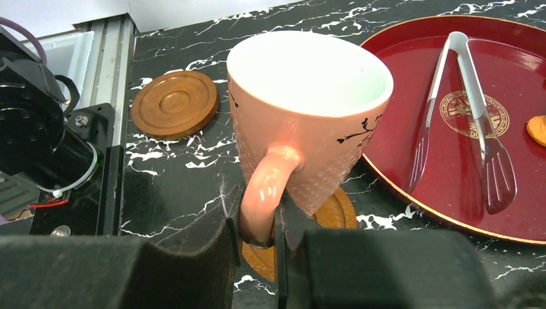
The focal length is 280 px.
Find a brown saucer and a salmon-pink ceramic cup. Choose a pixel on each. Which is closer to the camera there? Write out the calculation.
Brown saucer: at (175, 104), depth ≈ 35.2 cm
Salmon-pink ceramic cup: at (310, 83), depth ≈ 16.4 cm
Comparison: 16.4 < 35.2
Answer: salmon-pink ceramic cup
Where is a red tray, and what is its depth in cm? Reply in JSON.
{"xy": [507, 43], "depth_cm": 35.9}
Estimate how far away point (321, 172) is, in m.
0.130
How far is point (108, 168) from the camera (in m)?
0.315
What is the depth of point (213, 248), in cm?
6.4
